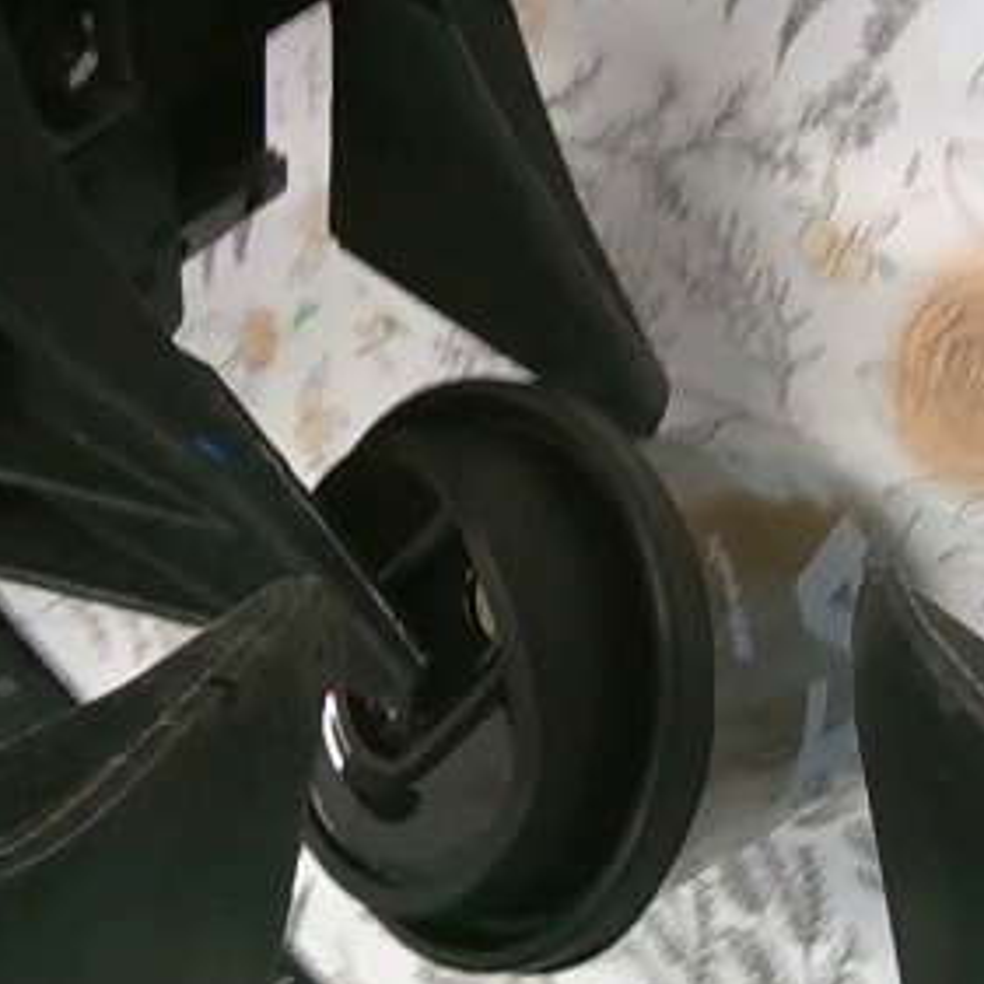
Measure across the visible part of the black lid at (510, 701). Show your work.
Actual span ≈ 8.4 cm
Endpoints: (505, 969), (517, 387)
Span in the image = √((517 − 505)² + (969 − 387)²) = 582 px
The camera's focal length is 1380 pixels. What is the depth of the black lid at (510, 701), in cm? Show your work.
Distance from the camera = focal length × actual span ÷ span in the image = 1380 × 8.4 ÷ 582 = 19.9 cm
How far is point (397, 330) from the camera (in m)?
0.372
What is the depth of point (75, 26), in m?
0.200
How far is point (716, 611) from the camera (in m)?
0.194
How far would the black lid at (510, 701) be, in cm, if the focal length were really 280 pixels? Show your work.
Distance from the camera = focal length × actual span ÷ span in the image = 280 × 8.4 ÷ 582 = 4.0 cm
